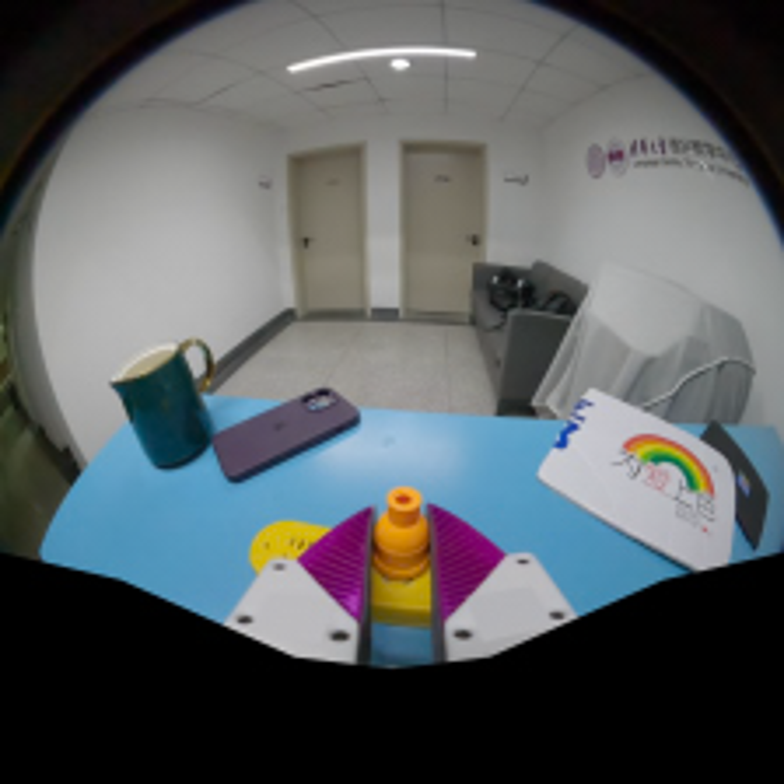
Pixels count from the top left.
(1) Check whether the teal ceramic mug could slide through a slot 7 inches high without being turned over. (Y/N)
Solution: Y
